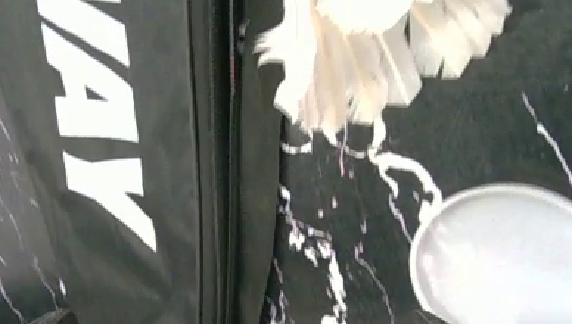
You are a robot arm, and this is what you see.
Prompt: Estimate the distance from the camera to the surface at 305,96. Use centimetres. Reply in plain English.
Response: The distance between the lens and the surface at 305,96 is 18.5cm.

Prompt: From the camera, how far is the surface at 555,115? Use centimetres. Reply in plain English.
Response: Measured from the camera, the surface at 555,115 is 19.1cm away.

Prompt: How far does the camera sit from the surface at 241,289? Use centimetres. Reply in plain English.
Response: From the lens, the surface at 241,289 is about 27.7cm away.

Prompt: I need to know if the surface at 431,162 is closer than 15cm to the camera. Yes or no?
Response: No.

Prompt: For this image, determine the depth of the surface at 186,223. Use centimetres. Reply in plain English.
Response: The surface at 186,223 lies at roughly 27.5cm from the camera.

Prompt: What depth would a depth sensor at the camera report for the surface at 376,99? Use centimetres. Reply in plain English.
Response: The depth of the surface at 376,99 is 20.4cm.

